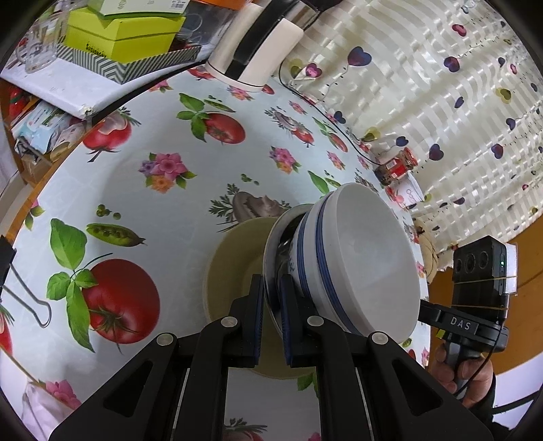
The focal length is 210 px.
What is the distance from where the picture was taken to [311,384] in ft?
0.576

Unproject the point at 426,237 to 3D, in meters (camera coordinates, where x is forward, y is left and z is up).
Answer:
(0.724, -0.684, -0.044)

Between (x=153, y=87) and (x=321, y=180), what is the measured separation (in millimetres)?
320

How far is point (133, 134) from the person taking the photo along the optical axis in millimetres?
184

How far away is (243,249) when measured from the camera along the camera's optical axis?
0.173 m

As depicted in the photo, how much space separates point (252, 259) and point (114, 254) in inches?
4.71

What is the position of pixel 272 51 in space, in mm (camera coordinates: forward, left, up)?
(291, -4, 333)

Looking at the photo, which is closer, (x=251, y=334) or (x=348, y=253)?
(x=251, y=334)

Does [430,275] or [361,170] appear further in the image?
[430,275]

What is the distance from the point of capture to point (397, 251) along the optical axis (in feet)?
0.496

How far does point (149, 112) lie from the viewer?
20.7 cm

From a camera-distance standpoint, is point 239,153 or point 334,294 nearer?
point 334,294

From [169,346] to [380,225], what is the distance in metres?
0.163

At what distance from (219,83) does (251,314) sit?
0.402m

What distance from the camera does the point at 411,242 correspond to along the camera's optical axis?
524mm

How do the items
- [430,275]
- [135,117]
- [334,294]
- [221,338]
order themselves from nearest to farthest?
[221,338] < [334,294] < [135,117] < [430,275]

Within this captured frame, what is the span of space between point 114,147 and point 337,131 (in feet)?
1.875

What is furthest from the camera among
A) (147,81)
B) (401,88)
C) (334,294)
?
(401,88)

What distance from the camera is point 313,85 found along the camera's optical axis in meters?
0.504

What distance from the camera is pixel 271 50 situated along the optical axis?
0.943 ft

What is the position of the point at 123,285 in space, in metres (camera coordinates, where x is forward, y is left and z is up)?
(0.130, 0.115, -0.045)

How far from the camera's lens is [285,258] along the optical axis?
13.0cm

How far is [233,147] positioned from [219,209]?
0.339 feet
